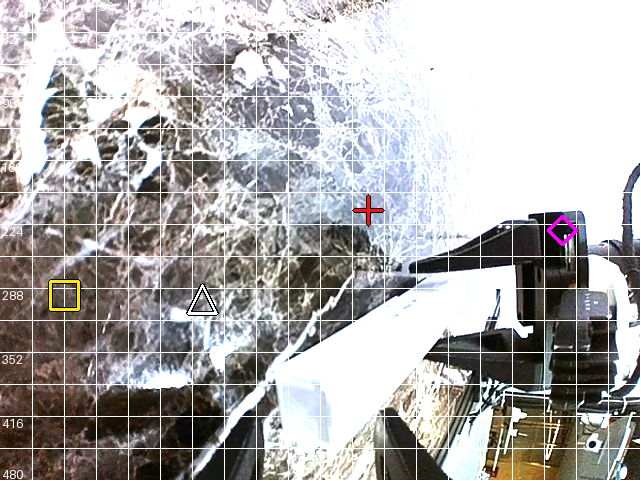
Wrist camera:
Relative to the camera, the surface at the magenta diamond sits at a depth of 0.152 metres.
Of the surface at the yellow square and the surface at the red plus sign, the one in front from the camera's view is the surface at the yellow square.
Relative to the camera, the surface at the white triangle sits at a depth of 0.091 metres.
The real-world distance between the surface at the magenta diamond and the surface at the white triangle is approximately 0.179 metres.
